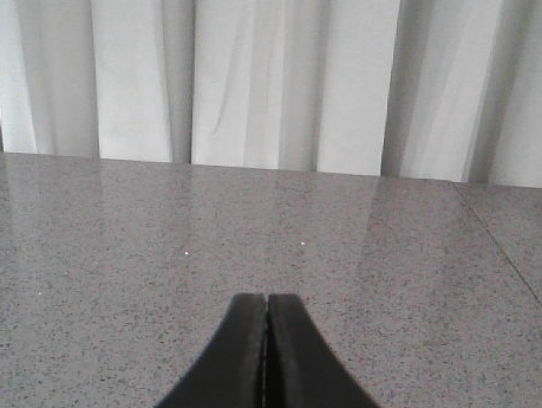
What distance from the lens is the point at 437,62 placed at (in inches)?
29.66

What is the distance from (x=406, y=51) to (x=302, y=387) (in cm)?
75.2

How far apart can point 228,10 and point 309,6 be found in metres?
0.105

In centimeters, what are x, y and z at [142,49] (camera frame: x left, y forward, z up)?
(17.2, 77.3, 20.7)

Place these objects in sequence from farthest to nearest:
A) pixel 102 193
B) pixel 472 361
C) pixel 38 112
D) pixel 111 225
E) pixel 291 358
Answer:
pixel 38 112 > pixel 102 193 > pixel 111 225 > pixel 472 361 > pixel 291 358

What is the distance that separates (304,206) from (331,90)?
6.39 inches

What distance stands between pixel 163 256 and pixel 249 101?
10.64 inches

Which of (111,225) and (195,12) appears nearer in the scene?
(111,225)

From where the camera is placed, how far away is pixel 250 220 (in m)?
0.696

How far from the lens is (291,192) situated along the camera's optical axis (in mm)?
775

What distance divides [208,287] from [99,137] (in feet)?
1.226

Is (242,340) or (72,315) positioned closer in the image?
(242,340)

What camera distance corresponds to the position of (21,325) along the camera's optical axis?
1.646ft

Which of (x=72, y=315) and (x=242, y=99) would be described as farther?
(x=242, y=99)

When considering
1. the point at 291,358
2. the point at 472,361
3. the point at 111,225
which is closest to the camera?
the point at 291,358

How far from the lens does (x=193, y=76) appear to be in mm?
803

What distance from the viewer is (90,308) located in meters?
0.529

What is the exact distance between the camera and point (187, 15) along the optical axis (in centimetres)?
76.7

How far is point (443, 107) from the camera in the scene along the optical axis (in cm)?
77.3

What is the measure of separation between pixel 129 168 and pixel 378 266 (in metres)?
0.387

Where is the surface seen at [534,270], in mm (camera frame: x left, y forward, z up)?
(-288, 636, -72)

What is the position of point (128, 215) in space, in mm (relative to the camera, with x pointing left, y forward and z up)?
(170, 688, -14)

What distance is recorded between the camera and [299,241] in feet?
2.163
